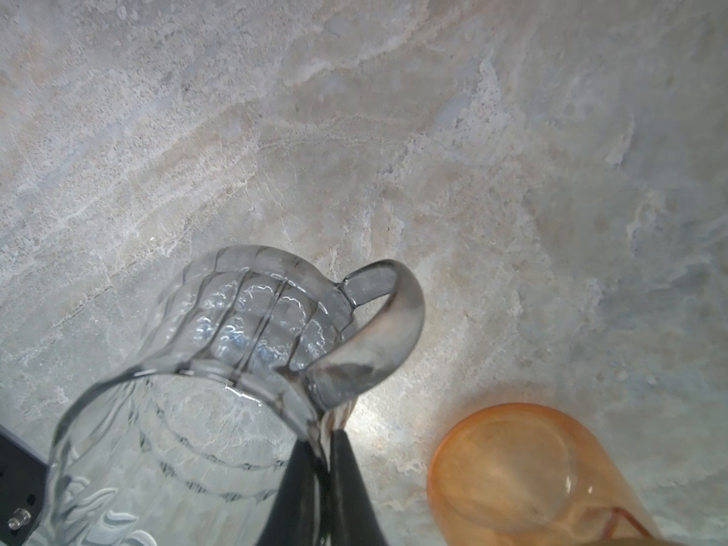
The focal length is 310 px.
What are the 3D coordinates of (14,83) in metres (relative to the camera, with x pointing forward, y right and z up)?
(0.160, -0.216, 0.110)

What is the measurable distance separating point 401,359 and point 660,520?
252mm

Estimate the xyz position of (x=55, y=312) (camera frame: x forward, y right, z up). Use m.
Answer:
(0.185, -0.215, -0.026)

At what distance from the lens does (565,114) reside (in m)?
0.179

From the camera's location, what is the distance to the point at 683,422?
212 millimetres

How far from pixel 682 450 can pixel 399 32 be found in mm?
283

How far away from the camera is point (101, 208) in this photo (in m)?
0.175

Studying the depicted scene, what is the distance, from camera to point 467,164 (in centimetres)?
18.1

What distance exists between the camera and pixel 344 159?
0.580 ft

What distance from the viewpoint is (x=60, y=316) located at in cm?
18.5

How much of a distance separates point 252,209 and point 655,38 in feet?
0.730

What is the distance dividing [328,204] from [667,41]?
183mm

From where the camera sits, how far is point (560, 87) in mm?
176

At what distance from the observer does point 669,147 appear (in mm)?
184

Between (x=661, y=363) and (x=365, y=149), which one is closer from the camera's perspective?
(x=365, y=149)

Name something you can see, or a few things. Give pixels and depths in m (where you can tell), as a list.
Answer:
- clear glass jug (238, 331)
- translucent orange jug (522, 472): 0.214 m

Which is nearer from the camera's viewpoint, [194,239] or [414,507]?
[194,239]
